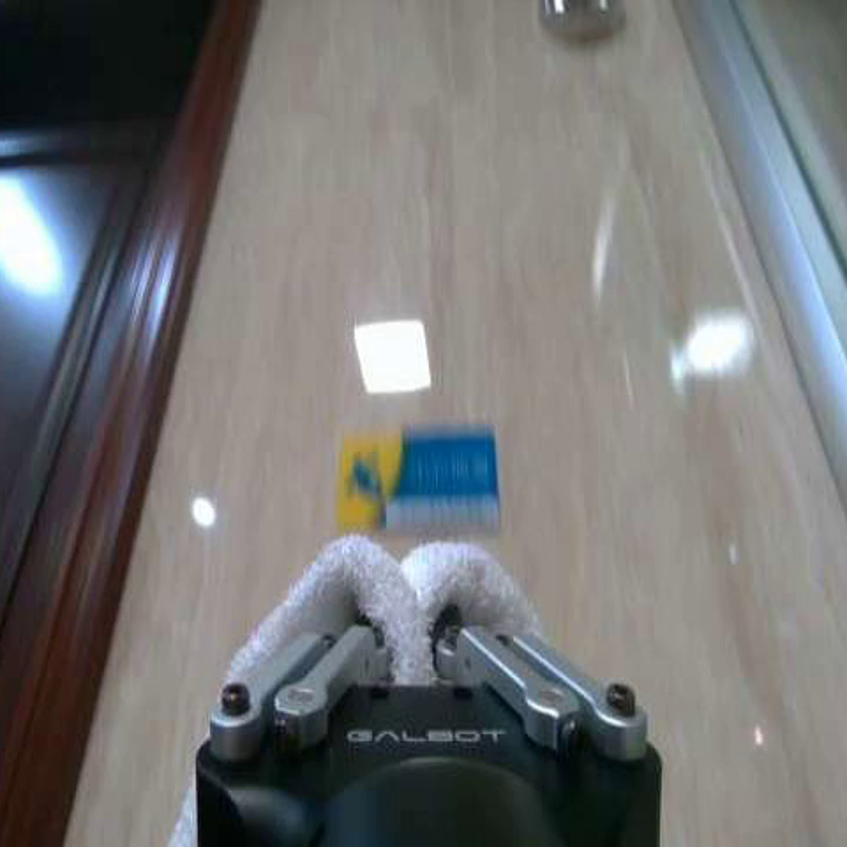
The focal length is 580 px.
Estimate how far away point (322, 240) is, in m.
0.479
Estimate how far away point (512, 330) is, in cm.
40.6
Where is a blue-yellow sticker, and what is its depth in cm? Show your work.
Location: (413, 480)
Endpoints: (338, 483), (495, 479)
Span in pixels = sqrt((495 - 338)**2 + (483 - 479)**2) = 157 px
Physical span ~ 10.1 cm
Depth = focal length * physical span / span in pixels = 580 * 10.1 / 157 = 37.3 cm
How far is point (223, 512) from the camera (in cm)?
38.3
